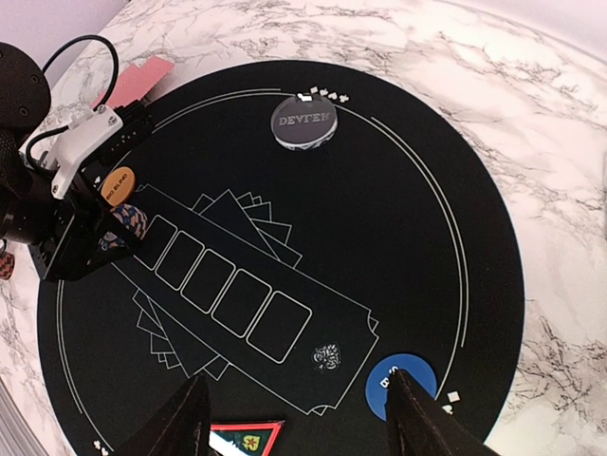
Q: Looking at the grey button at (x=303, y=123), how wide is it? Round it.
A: Around 6 centimetres
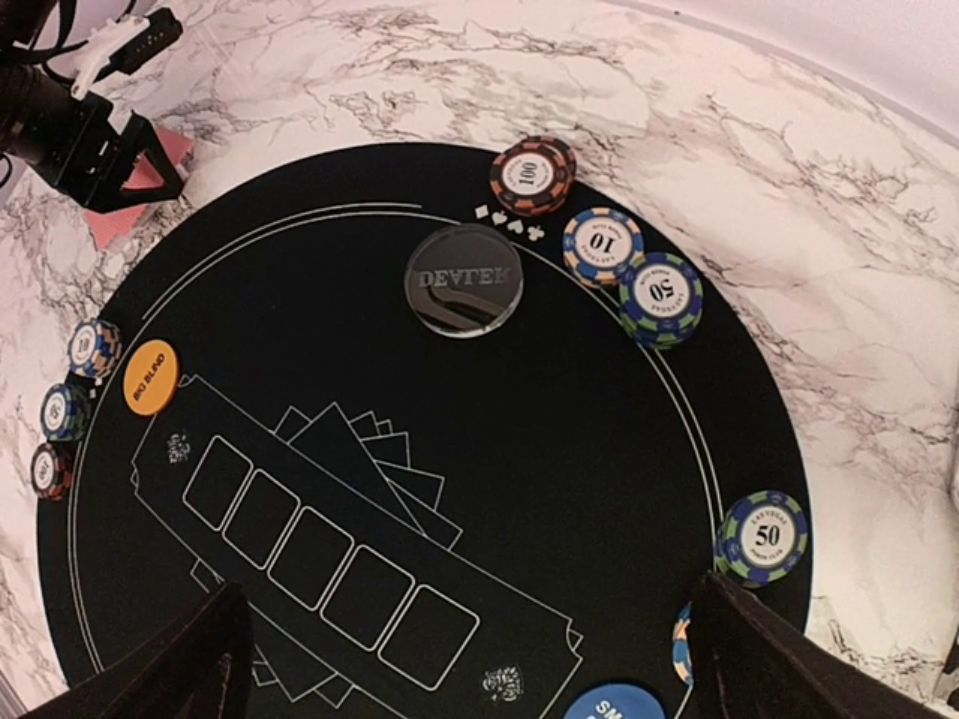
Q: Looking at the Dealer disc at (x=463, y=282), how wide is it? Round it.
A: Around 6 centimetres
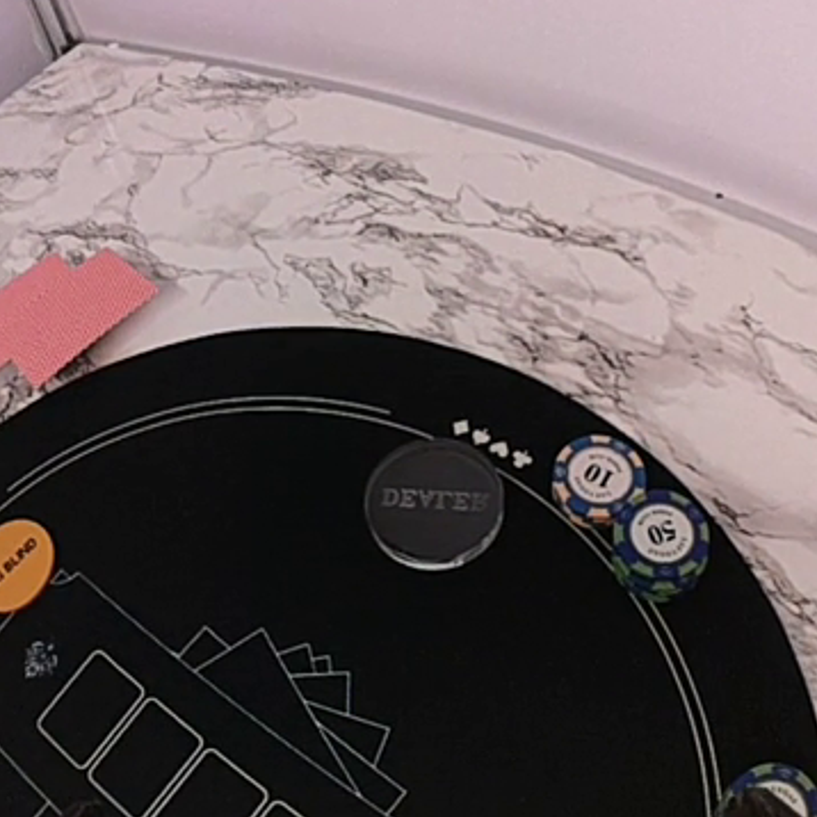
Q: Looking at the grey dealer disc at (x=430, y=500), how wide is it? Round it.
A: Around 6 centimetres
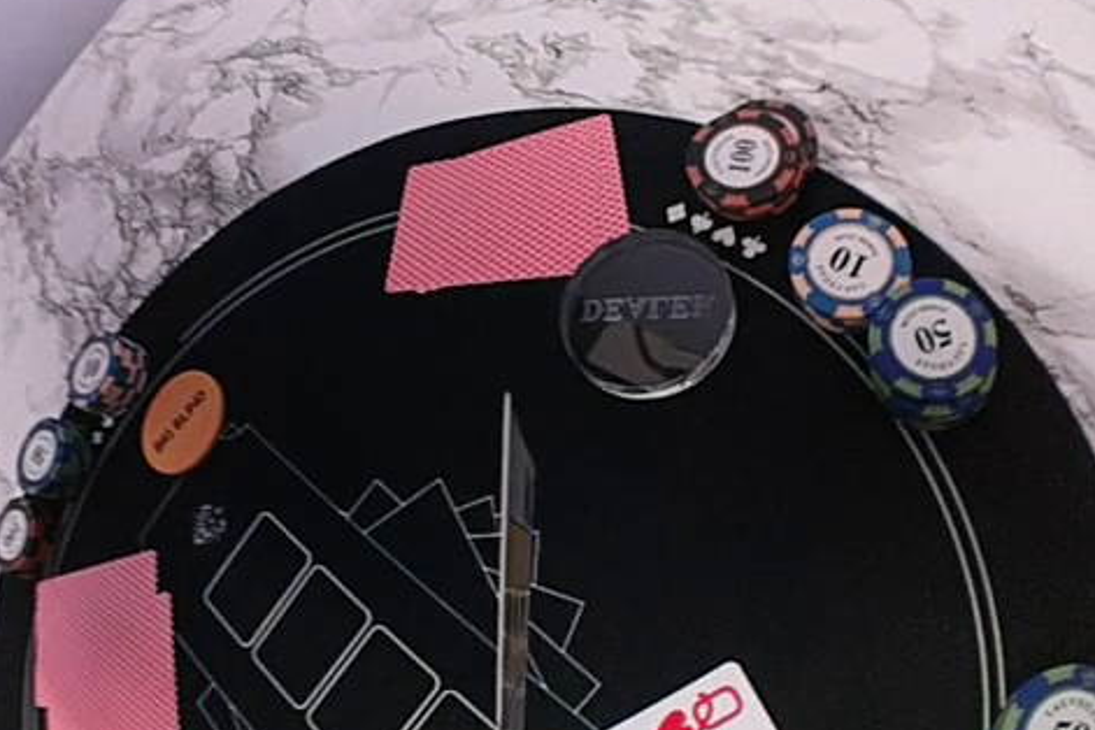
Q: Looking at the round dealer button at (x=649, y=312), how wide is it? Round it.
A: Around 6 centimetres
